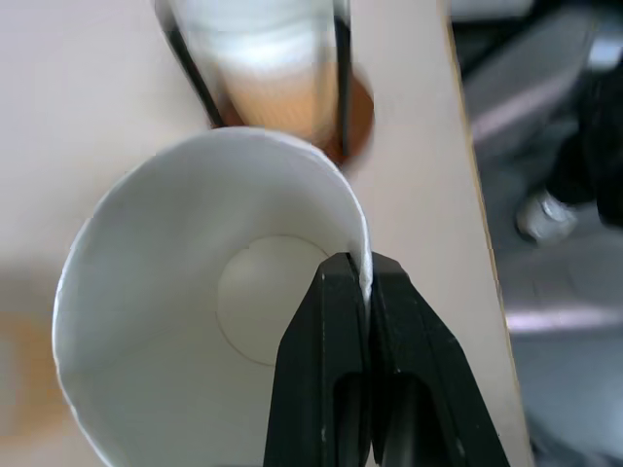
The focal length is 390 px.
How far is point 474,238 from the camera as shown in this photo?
227mm

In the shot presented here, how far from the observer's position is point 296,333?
0.065m

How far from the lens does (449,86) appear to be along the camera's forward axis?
0.254 m

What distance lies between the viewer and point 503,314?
21.5 cm

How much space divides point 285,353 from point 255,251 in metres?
0.088

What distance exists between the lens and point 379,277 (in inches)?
2.91

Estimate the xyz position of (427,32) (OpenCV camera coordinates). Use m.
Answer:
(0.082, -0.143, 0.268)

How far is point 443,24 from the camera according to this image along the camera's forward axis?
0.269 m

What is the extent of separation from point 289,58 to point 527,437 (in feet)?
0.722

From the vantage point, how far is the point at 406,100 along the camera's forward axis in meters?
0.253

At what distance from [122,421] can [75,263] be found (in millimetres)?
37

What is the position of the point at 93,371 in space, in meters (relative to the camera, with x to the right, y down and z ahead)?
(-0.051, 0.032, 0.088)

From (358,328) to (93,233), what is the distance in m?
0.063

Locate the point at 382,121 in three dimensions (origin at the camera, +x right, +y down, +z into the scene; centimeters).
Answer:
(4.6, -7.4, 24.9)

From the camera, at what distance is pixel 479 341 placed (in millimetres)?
211

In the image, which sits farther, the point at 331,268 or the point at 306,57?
the point at 306,57

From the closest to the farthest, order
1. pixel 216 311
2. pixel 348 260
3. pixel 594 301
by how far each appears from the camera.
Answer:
1. pixel 348 260
2. pixel 216 311
3. pixel 594 301

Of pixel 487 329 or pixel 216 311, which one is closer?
pixel 216 311

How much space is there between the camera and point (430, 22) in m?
0.270

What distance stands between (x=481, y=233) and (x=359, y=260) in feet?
0.574

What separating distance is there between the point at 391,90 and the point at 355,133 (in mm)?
47

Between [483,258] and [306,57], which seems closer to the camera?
[306,57]

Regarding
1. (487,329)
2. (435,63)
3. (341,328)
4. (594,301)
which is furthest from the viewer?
(594,301)
